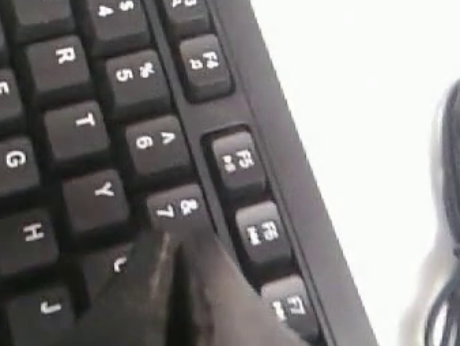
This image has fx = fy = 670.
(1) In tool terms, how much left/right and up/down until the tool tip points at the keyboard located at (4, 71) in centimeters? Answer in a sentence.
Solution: Correction is 4.3 cm left and 2.7 cm up.
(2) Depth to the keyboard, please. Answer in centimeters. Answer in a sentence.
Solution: That's 17.4 cm.
